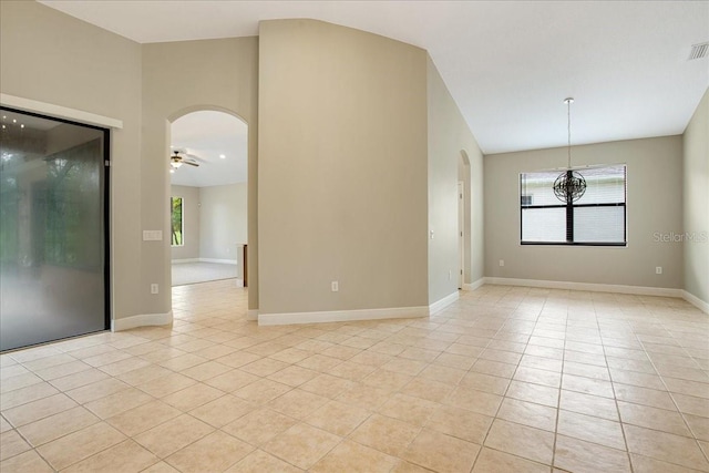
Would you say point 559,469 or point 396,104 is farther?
point 396,104

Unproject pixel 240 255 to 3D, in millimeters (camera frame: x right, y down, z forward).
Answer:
(-2292, 380, 6863)

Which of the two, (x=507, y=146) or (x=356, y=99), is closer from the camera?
(x=356, y=99)

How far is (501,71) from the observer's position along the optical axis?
4.32m

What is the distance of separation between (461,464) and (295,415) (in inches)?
36.9

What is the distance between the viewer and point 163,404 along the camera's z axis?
2123mm

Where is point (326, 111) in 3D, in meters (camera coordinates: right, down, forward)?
(-0.33, -1.46, 3.97)

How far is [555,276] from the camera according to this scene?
6945mm

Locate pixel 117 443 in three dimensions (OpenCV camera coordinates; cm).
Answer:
(-120, 105, 173)

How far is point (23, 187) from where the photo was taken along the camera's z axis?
319cm

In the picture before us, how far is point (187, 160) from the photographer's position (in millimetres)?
8039

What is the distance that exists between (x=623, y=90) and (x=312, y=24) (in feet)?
13.7

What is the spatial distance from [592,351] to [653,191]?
4.85 metres

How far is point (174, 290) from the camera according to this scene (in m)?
6.39

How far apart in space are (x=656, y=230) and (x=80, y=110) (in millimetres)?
8820

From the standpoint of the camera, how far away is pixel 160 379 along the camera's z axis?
2.51m

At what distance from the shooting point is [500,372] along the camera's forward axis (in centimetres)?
262

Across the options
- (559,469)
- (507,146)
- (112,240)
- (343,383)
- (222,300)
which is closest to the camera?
(559,469)

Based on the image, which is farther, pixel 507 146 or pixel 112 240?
pixel 507 146

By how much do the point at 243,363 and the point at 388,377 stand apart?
1.20m

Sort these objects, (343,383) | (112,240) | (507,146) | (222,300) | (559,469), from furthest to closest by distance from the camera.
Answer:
1. (507,146)
2. (222,300)
3. (112,240)
4. (343,383)
5. (559,469)

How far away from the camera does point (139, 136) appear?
396 centimetres

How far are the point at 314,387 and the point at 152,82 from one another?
393 cm
